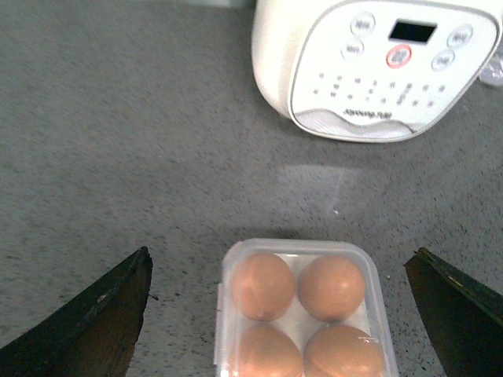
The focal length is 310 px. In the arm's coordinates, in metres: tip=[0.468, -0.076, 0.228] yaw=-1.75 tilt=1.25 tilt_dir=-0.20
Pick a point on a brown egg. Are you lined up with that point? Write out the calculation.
Brown egg: at (332, 282)
Where the gripper would land if it went straight down: (253, 344)
Gap right in the picture: about 0.050 m
Gap up in the picture: about 0.038 m
Picture right, in the arm's axes = (cos(yaw), sin(yaw)) = (cos(-1.75), sin(-1.75)) = (-0.178, -0.984)
Picture up, in the arm's axes = (-sin(yaw), cos(yaw)) = (0.984, -0.178)
Move = gap right * picture right + gap up * picture up = 0.050 * (-0.178, -0.984) + 0.038 * (0.984, -0.178) = (0.028, -0.056) m
Target = tip + move = (0.468, -0.076) + (0.028, -0.056) = (0.496, -0.132) m
Distance to move = sqrt(0.028^2 + (-0.056)^2) = 0.063 m
Lined up (within 0.02 m)? 0.063 >= 0.02, so no
